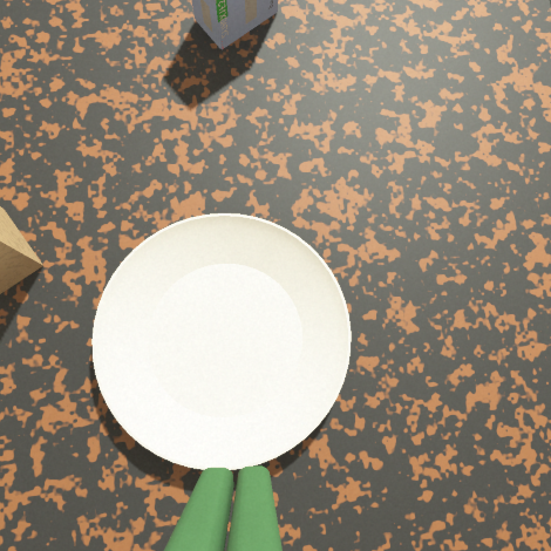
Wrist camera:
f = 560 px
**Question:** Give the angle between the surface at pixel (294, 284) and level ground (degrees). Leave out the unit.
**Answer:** 28

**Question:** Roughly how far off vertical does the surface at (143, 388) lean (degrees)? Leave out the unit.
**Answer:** 62

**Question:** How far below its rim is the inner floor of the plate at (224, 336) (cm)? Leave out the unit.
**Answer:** 1.6

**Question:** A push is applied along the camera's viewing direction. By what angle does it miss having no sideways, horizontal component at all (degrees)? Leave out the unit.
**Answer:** 11

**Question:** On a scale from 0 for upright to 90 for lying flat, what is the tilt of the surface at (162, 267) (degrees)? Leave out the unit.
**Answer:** 61

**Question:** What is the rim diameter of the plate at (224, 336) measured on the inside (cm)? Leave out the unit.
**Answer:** 14.5

